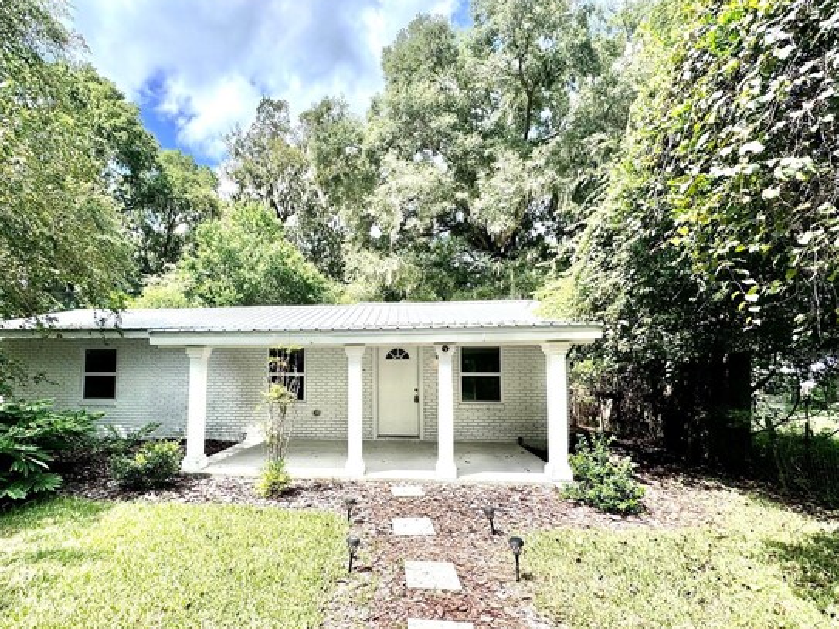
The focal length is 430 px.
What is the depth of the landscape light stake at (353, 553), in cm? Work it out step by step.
Endpoints: (352, 537), (352, 572)
Physical size ≈ 31.9 cm
Size in the image = 572 - 537 = 35 px
Distance = focal length * physical size / size in the image = 430 * 31.9 / 35 = 391.9 cm
